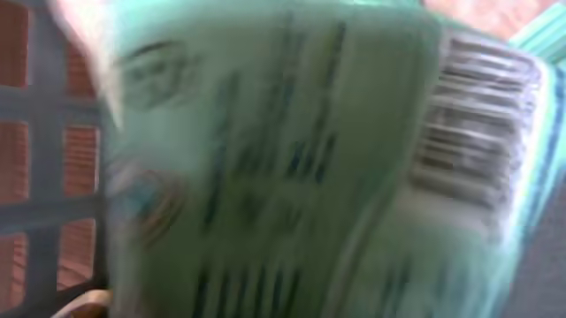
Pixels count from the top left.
- How far away does the spot at pixel (49, 217) sit from the point where this was shot, in mm?
- 99 mm.
- How much is the distance from the spot at pixel (106, 176) to the spot at pixel (15, 99), in mm?
- 37 mm.
- How far away does the spot at pixel (50, 145) sit from the point where this was shot, in mm?
- 97 mm.
- Please estimate how far the spot at pixel (49, 217) lies from the spot at pixel (72, 259). Give it in mm.
- 18 mm.
- Is the spot at pixel (83, 208) more remote from the camera than the spot at pixel (15, 99)?
- Yep.
- i need the depth for the spot at pixel (72, 259)
Give it in mm.
- 105 mm.
- how far is it the spot at pixel (83, 208) to the spot at pixel (50, 145)
Give it in mm.
- 26 mm.
